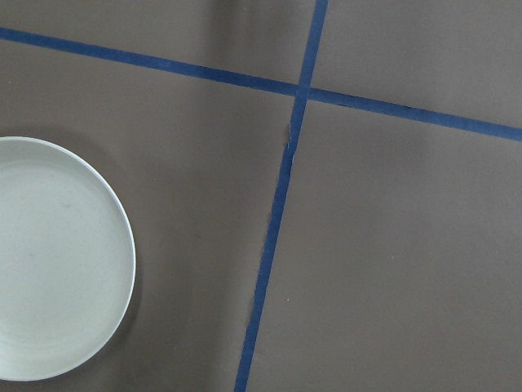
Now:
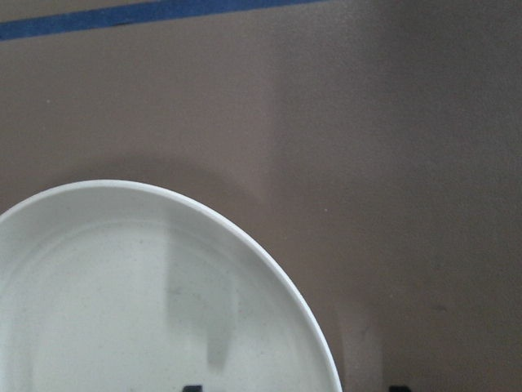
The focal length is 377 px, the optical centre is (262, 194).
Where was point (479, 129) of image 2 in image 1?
[232, 156]
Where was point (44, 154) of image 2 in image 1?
[1, 113]
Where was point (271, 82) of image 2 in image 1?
[140, 107]
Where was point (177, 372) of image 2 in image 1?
[59, 249]
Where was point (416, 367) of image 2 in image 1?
[181, 263]
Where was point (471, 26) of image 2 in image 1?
[239, 107]
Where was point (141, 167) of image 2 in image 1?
[60, 134]
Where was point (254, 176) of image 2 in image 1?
[121, 154]
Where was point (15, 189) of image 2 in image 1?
out of view
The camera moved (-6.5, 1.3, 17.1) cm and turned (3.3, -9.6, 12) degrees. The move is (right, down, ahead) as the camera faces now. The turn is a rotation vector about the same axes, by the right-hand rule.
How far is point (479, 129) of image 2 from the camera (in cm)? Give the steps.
In image 1: (232, 156)
Lens distortion: small
With the camera's turn undone = (232, 156) rotated by (-3.3, 9.6, -12) degrees = (290, 178)
Shift in x = 290 - 479 = -189 px
Pixels from centre = 290 - 262 = 28 px
Depth = (focal length * move right - pixels from centre * move ahead) / shift = (377 * (-6.5) - 28 * 17.1) / (-189) = (-2450.5 - 478.8) / (-189) = -2929.3 / (-189) = 15.5 cm
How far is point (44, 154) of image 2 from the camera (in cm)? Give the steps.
In image 1: (1, 113)
Lens distortion: small
With the camera's turn undone = (1, 113) rotated by (-3.3, 9.6, -12) degrees = (79, 186)
Shift in x = 79 - 44 = 35 px
Pixels from centre = 79 - 262 = -183 px
Depth = (focal length * move right - pixels from centre * move ahead) / shift = (377 * (-6.5) - (-183) * 17.1) / 35 = (-2450.5 - (-3129.3)) / 35 = 678.8 / 35 = 19.4 cm
